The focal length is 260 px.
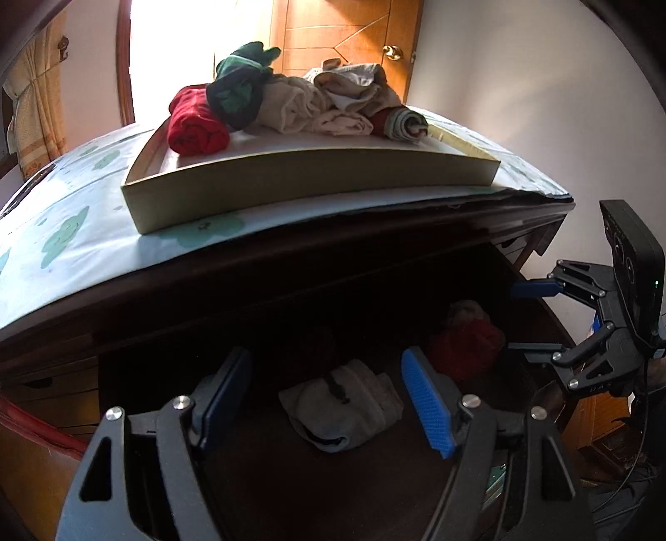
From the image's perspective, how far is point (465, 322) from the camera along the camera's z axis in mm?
236

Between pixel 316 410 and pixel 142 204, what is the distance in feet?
0.586

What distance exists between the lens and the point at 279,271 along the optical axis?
12.4 cm

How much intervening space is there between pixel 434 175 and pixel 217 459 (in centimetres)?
27.7

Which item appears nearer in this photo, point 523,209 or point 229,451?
point 229,451

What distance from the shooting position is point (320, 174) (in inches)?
5.05

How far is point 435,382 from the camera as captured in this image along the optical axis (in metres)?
0.087

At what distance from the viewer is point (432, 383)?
87mm

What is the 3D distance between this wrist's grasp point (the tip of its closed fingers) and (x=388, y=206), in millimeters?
87

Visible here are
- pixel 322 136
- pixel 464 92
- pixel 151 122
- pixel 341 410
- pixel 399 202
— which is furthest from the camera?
pixel 464 92

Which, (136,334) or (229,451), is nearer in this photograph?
(136,334)

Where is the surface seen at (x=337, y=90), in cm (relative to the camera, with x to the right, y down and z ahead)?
(1.2, -19.9, 20.6)

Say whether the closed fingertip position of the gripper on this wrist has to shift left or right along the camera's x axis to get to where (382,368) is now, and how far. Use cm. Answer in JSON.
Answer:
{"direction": "right", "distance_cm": 5.6}

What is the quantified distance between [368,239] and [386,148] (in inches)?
2.24

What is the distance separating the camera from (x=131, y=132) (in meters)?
0.286

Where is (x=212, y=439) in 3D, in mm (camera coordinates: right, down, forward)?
(-36, 50, 66)

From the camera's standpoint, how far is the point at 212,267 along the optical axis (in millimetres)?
103

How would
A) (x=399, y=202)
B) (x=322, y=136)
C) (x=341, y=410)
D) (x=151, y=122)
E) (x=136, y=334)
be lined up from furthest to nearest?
1. (x=151, y=122)
2. (x=322, y=136)
3. (x=341, y=410)
4. (x=399, y=202)
5. (x=136, y=334)

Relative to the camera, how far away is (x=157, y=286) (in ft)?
0.307

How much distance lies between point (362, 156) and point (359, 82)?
0.162m

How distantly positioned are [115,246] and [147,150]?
92mm

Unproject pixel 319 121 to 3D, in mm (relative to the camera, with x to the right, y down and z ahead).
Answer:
(-6, -166, 222)

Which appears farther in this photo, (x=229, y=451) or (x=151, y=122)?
(x=151, y=122)

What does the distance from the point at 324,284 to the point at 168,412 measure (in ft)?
0.363

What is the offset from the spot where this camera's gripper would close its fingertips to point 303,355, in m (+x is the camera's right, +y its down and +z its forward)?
(-0.020, 0.028, 0.090)

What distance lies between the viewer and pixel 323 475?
161 mm

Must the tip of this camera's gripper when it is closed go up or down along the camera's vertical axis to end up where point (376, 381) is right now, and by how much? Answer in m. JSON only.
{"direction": "down", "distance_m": 0.045}
